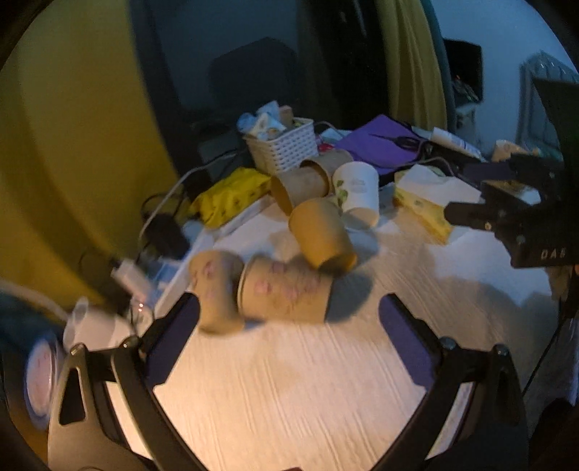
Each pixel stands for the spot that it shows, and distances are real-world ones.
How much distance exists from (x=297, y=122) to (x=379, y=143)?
0.182m

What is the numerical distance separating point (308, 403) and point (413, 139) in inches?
19.50

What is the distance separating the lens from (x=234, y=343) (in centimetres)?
22.1

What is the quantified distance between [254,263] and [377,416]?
0.191 metres

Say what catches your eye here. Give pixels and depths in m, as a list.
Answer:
- yellow tissue box [427, 210]: 0.255 m
- pale desk [290, 391]: 0.172 m
- white lattice basket [286, 149]: 0.338 m

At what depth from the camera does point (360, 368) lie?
0.569ft

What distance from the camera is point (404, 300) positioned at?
0.211m

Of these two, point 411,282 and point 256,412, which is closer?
point 256,412

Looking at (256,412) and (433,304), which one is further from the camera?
(433,304)

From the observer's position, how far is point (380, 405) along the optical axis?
5.56 inches

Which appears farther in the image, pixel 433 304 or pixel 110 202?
pixel 110 202

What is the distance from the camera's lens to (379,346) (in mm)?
184

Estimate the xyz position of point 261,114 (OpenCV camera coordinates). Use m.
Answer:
(-0.042, -0.202, 0.331)

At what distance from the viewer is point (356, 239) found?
290 mm

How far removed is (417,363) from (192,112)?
1.612ft

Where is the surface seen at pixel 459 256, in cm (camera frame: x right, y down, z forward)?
(22.5, 2.8, 22.3)

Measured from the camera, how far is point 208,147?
411mm

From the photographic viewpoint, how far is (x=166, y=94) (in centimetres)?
28.7
